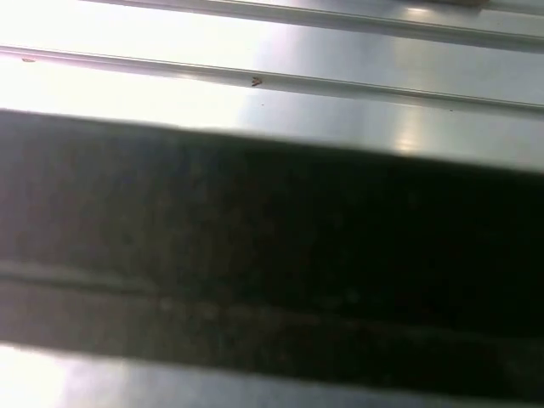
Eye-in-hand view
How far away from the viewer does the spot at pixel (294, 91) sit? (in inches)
About 7.8 inches.
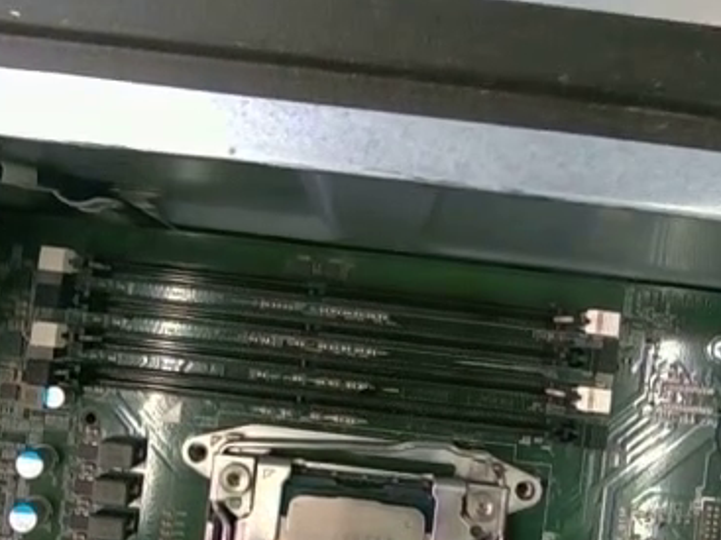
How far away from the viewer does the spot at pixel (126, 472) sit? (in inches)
About 8.7 inches.
